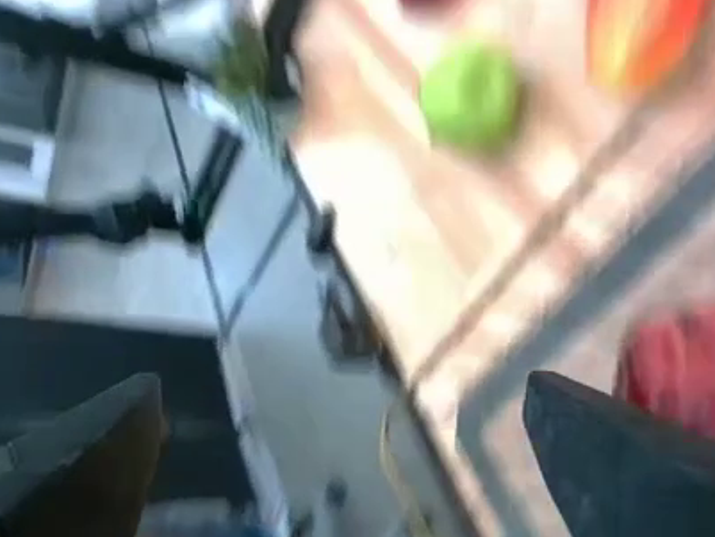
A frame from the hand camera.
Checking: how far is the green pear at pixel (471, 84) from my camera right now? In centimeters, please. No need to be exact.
39
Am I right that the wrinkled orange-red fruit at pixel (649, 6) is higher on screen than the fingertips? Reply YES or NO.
YES
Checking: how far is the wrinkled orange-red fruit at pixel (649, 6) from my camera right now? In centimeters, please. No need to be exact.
29
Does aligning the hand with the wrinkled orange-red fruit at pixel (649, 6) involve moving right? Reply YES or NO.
YES
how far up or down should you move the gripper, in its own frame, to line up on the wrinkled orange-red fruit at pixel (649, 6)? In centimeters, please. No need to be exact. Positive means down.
-9
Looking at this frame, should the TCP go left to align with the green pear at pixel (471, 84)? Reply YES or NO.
NO
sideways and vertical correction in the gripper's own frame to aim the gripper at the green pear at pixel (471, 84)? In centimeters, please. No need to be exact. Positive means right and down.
[11, -5]
